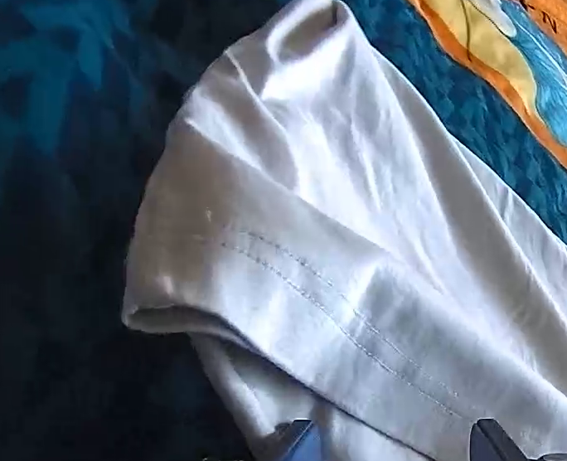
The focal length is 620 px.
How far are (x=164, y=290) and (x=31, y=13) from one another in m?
0.08

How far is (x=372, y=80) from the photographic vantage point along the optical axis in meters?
0.28

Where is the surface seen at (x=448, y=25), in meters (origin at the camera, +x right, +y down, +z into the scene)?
(0.132, -0.174, 0.484)

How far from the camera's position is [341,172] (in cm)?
25.7

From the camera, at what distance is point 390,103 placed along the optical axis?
0.949 feet

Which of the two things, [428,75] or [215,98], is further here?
[428,75]

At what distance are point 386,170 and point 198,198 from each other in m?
0.14

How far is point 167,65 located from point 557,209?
0.34m

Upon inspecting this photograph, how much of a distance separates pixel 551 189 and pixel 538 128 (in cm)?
8.3

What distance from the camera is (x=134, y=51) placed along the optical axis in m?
0.21

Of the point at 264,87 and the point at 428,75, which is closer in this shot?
the point at 264,87

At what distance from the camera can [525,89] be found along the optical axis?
53.5 cm

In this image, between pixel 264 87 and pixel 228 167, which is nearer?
pixel 228 167

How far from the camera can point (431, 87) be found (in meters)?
0.40

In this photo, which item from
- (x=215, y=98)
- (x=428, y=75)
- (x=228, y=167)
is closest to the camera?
(x=228, y=167)

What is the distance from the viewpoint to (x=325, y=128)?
260 mm

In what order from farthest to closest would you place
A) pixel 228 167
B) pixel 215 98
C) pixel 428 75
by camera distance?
pixel 428 75 > pixel 215 98 > pixel 228 167

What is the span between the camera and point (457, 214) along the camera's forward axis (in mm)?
308

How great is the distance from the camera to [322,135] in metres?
0.26

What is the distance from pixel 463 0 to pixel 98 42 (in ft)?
1.46

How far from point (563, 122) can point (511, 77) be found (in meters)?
0.09

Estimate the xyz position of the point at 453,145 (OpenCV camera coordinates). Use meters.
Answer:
(0.090, -0.047, 0.322)

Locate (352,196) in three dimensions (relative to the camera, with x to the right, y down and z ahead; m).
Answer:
(0.028, -0.014, 0.254)
